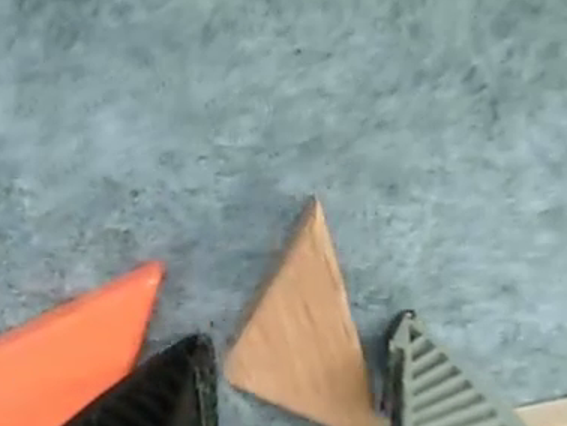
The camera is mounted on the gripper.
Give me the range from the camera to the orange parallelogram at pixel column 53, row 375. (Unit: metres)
0.112m from the camera.
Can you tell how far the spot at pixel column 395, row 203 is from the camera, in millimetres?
Around 115mm.
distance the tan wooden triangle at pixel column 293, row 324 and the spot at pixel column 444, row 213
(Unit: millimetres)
It's about 32mm.
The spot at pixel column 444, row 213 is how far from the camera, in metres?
It's about 0.116m away.
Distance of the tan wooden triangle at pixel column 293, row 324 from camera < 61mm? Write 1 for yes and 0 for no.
0
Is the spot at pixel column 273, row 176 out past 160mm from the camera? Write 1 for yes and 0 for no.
0
